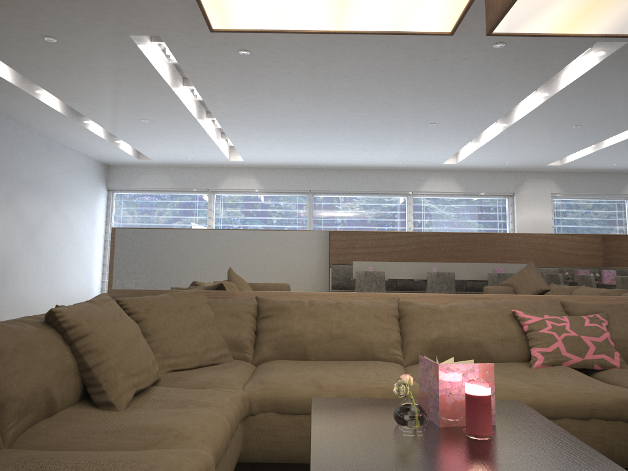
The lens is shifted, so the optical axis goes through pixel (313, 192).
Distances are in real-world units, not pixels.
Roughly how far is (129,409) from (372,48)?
330cm

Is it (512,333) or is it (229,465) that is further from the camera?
(512,333)

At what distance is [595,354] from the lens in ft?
7.69

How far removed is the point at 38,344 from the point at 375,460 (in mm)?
977

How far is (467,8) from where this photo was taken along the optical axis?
7.42ft

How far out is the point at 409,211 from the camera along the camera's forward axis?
9.46 meters

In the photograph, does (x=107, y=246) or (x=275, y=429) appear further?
(x=107, y=246)

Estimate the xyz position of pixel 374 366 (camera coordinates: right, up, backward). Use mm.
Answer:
(256, -736, -2299)

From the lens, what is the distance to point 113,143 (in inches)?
307

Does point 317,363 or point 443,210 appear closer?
point 317,363

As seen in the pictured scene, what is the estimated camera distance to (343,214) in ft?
31.3

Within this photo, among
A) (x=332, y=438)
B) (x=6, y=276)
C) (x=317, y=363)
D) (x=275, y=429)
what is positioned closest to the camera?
(x=332, y=438)

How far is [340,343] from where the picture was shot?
7.98 ft

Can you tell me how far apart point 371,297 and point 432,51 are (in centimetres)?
228

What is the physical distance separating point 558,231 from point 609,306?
24.6 ft

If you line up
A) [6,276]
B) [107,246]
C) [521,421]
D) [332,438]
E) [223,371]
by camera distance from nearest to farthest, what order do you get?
[332,438]
[521,421]
[223,371]
[6,276]
[107,246]

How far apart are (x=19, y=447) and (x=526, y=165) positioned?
28.7ft

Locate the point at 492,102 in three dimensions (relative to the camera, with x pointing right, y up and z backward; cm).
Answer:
(183, 92, -556)

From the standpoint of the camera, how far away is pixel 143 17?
374 centimetres

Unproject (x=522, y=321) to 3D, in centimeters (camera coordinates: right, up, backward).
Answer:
(94, -58, -245)

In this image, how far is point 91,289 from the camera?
883cm

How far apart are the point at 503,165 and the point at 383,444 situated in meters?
8.29

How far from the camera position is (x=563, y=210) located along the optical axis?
31.3ft
